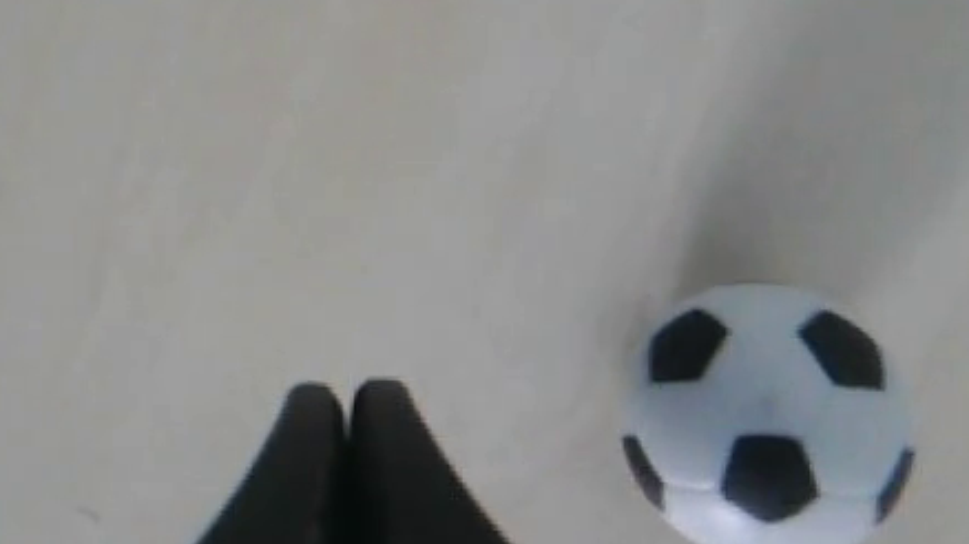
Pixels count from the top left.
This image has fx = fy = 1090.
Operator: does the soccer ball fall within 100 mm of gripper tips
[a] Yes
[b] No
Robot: a
